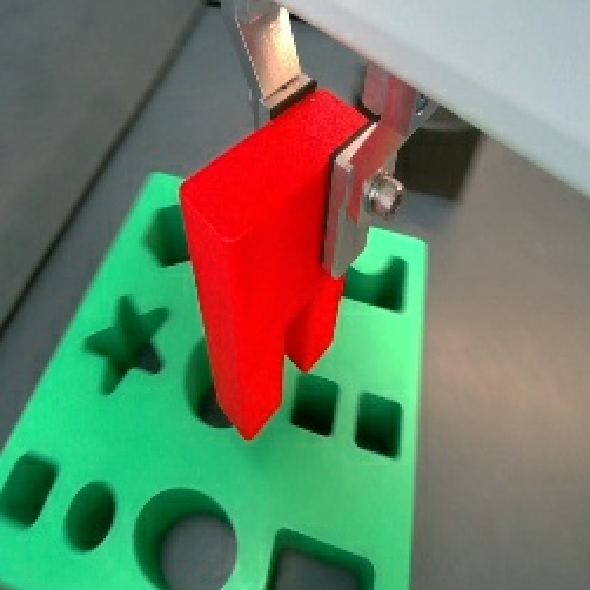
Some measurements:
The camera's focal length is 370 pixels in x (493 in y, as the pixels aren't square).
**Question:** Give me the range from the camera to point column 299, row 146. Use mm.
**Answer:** ~121 mm.

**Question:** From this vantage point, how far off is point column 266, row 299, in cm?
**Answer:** ~12.6 cm.

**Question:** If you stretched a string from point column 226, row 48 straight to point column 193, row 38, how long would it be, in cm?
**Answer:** ~5.1 cm.

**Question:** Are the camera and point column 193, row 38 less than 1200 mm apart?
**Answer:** Yes.

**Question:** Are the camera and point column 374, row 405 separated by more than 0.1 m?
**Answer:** Yes.

